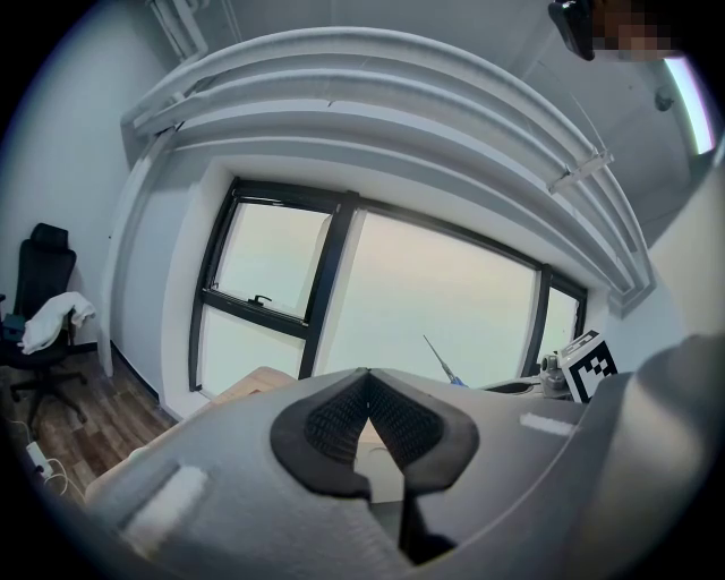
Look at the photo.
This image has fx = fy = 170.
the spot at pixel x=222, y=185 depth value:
89.8 cm
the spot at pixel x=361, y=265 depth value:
106.1 cm
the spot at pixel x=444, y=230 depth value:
104.9 cm
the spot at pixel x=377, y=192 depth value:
93.4 cm
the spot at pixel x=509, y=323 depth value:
106.0 cm
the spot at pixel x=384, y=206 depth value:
103.3 cm
